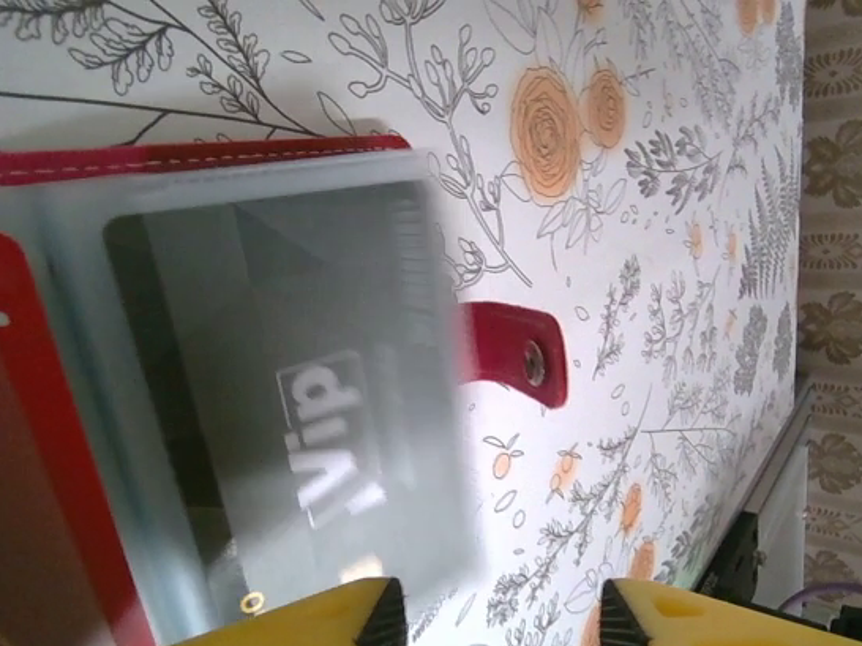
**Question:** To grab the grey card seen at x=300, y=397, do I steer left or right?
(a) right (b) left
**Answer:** b

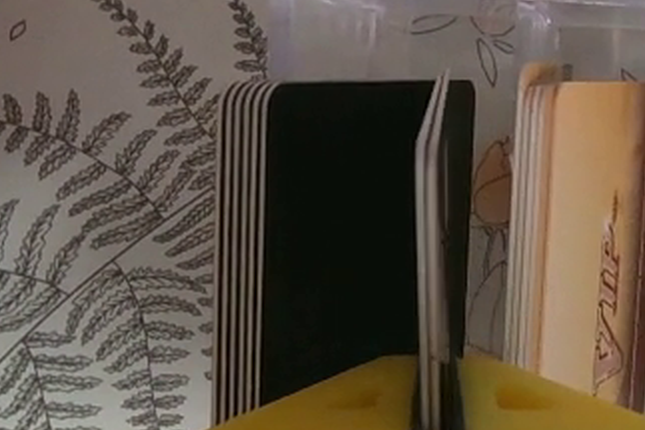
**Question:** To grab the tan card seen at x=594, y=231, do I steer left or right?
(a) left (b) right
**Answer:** b

